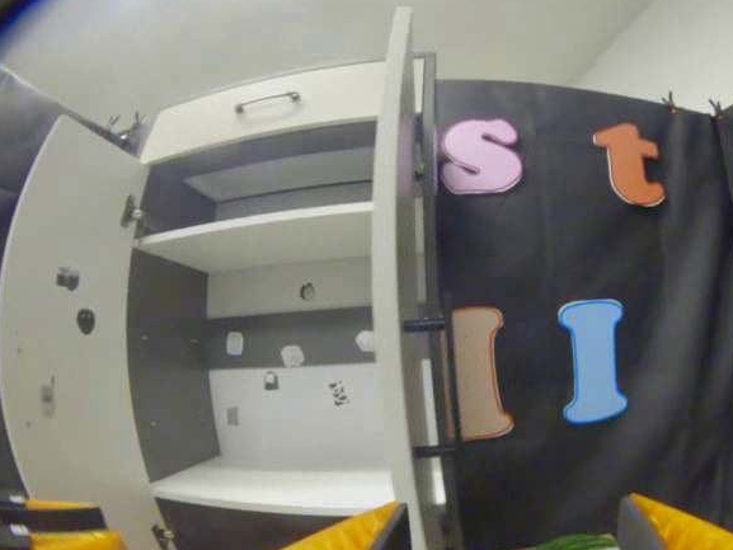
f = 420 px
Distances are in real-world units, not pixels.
The distance separating pixel x=713, y=136 and pixel x=426, y=41 is roughly 58.2 inches.
From the viewpoint, pixel x=426, y=41 is farther than pixel x=620, y=220 by approximately 37.3 inches.
Looking through the camera, pixel x=713, y=136 is about 32.1 inches away.
The camera depth at pixel x=694, y=506 is 25.1 inches.
Pixel x=590, y=302 is at a depth of 31.4 inches.
Pixel x=590, y=302 and pixel x=499, y=438 sit about 15.9 inches from each other.
The camera is separated from pixel x=302, y=395 by 31.4 inches.
The depth of pixel x=499, y=438 is 30.9 inches.
